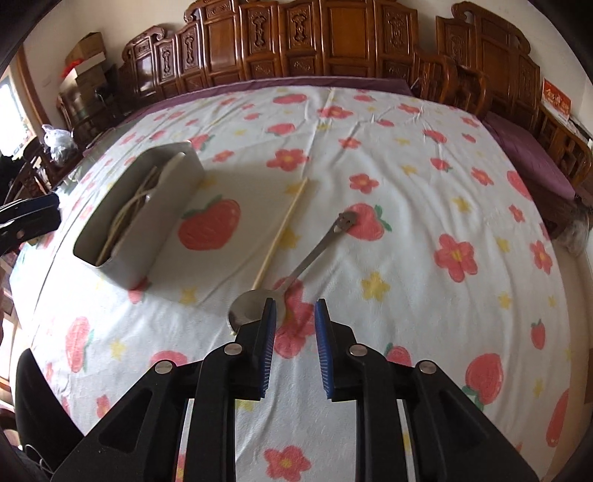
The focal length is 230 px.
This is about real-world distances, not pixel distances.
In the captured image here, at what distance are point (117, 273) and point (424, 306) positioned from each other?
11.43 inches

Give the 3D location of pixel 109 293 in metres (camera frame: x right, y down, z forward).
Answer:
(-0.227, 0.052, 0.208)

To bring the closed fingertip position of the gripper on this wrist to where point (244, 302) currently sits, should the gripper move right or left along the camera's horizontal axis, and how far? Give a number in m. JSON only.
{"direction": "left", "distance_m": 0.041}

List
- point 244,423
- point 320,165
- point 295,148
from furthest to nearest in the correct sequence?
point 295,148 > point 320,165 > point 244,423

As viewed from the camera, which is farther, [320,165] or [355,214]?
[320,165]

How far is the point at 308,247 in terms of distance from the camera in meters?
0.214

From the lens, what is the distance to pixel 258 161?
300 millimetres

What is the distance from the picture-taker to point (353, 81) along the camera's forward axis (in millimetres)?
785

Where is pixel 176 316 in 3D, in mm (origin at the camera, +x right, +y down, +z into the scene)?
(-111, 62, 187)

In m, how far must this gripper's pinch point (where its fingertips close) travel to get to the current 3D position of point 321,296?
0.060

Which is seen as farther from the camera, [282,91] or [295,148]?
[282,91]

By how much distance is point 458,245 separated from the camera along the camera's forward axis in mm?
194

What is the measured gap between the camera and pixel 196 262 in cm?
21.8

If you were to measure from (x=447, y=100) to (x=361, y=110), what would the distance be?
1.146 feet

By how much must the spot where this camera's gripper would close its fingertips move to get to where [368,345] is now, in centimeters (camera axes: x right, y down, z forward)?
(5.5, 3.7, 2.9)

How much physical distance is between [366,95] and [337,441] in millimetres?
605

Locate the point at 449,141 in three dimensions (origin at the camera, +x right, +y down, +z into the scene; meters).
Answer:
(0.273, -0.192, 0.303)

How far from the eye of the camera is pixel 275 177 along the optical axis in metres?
0.276

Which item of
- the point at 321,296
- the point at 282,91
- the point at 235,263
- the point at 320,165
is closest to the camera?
the point at 321,296

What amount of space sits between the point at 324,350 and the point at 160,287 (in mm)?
194

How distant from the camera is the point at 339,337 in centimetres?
8.9

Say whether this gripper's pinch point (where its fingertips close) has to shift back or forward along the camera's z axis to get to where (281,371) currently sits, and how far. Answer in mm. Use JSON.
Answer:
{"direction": "forward", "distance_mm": 26}

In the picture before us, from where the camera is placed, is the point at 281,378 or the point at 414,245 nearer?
the point at 281,378

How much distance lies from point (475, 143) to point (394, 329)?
0.409 m

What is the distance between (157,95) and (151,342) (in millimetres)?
1741

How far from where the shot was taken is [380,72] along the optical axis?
31.44 inches

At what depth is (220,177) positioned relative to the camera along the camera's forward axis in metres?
0.291
